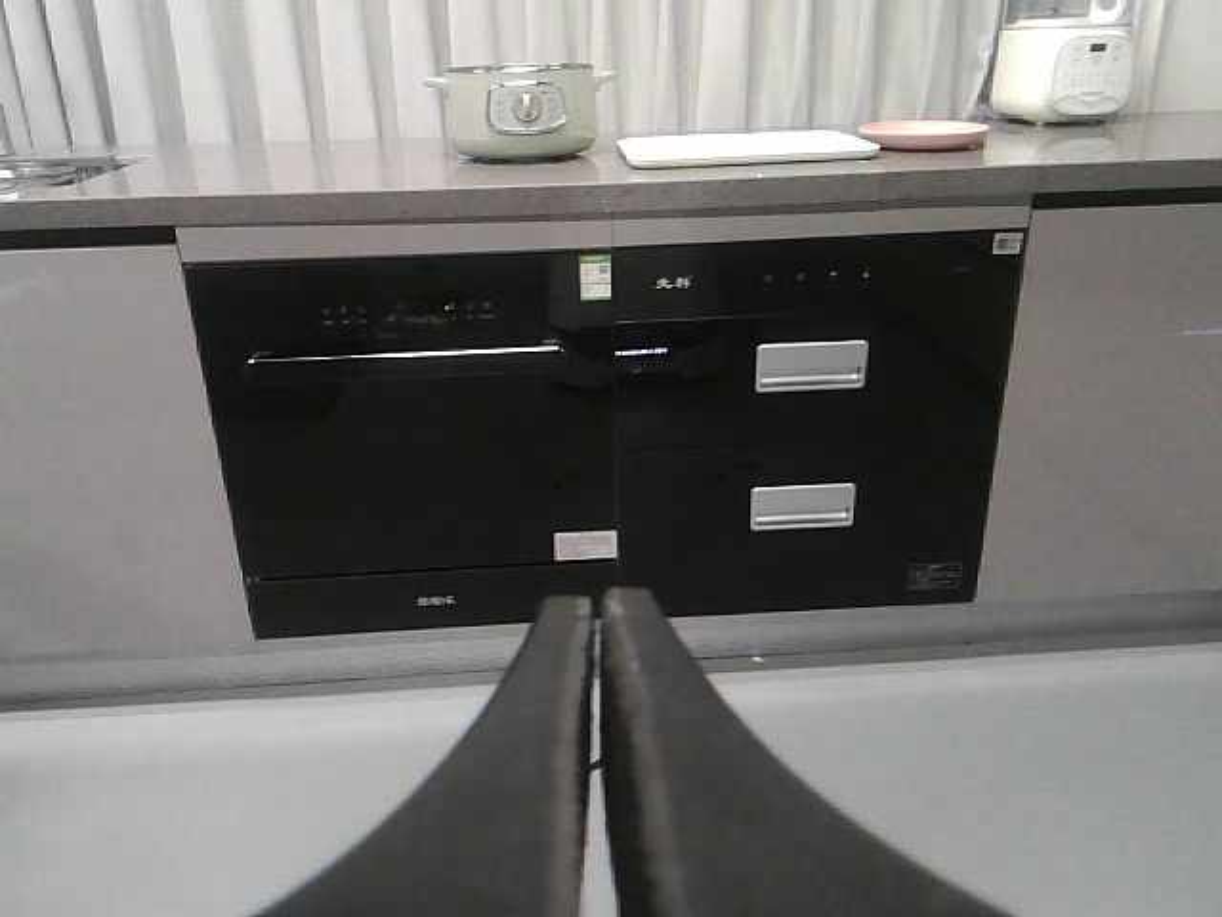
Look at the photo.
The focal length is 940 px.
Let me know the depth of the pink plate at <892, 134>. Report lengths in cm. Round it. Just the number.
147
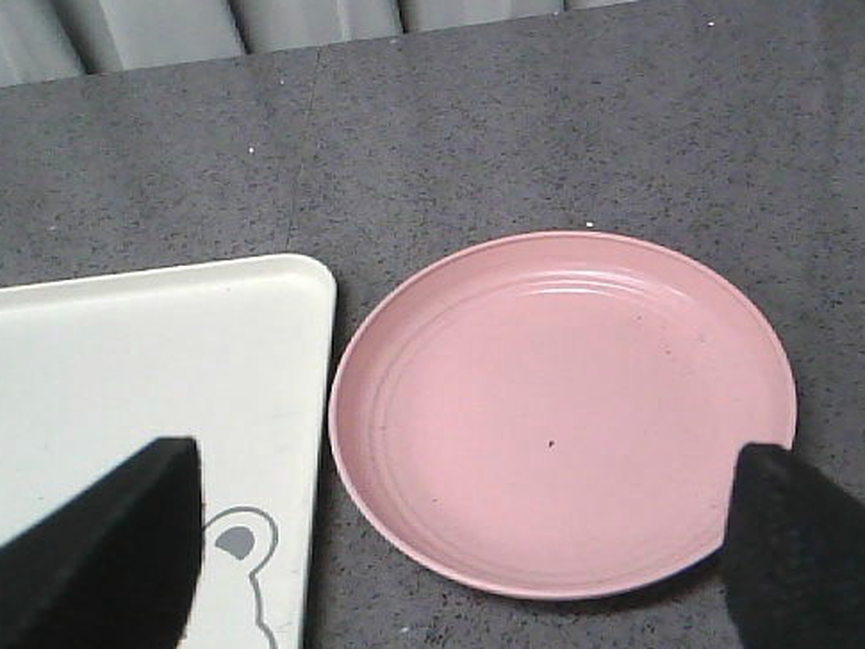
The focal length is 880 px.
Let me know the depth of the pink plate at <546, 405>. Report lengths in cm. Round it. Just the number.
41
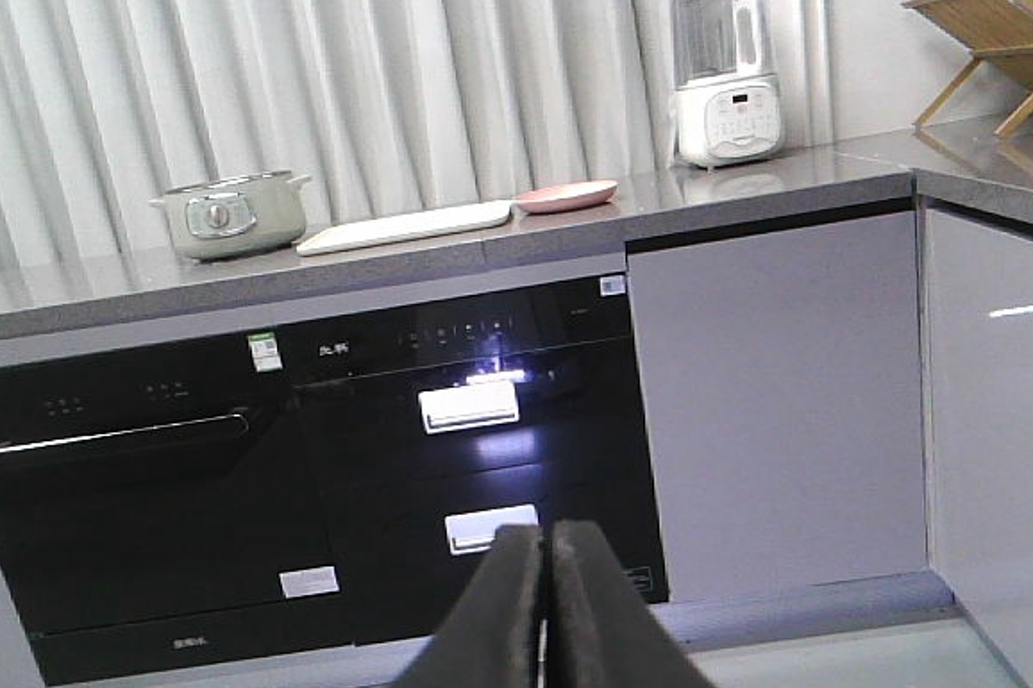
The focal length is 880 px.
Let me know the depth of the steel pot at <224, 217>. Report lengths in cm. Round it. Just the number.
161
